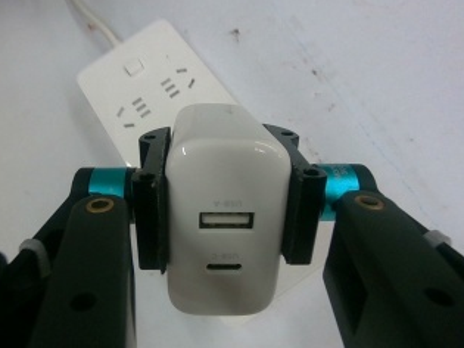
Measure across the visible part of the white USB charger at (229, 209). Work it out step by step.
True size: about 3.1 cm
Edges: (169, 208), (284, 210)
Size in pixels = sqrt((284 - 169)^2 + (210 - 208)^2) = 115 px
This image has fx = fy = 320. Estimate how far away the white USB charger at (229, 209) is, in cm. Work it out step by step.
Distance = focal length * true size / size in pixels = 320 * 3.1 / 115 = 8.6 cm
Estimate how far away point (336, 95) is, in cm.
23.5
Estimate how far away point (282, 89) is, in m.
0.245
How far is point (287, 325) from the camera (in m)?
0.196
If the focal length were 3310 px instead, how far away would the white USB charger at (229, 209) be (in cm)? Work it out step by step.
Distance = focal length * true size / size in pixels = 3310 * 3.1 / 115 = 89.2 cm
